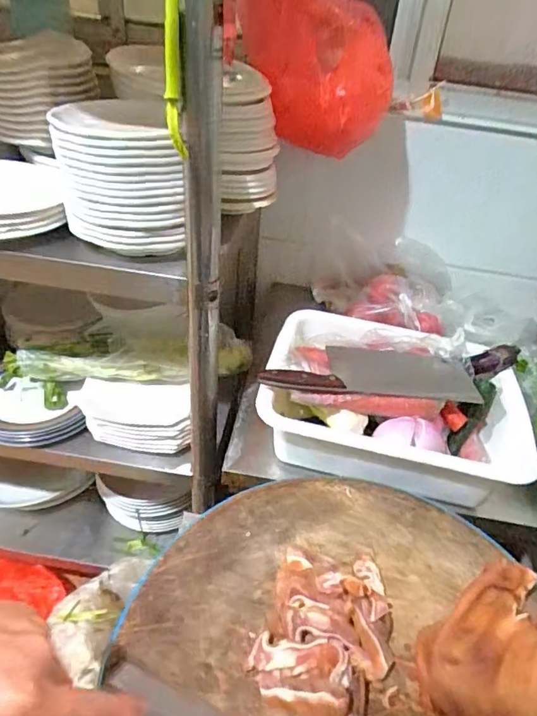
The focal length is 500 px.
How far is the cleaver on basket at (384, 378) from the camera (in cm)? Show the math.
Opposite edges: (259, 373), (476, 388)
Physical size ≈ 32.6 cm
Size in the image = √((476 - 259)² + (388 - 373)²) = 218 px
Distance from the camera = focal length × physical size / size in the image = 500 × 32.6 / 218 = 74.8 cm
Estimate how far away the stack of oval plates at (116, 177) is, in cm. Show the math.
Opposite edges: (118, 99), (118, 254)
Physical size ≈ 21.2 cm
Size in the image = 254 - 99 = 155 px
Distance from the camera = focal length × physical size / size in the image = 500 × 21.2 / 155 = 68.4 cm
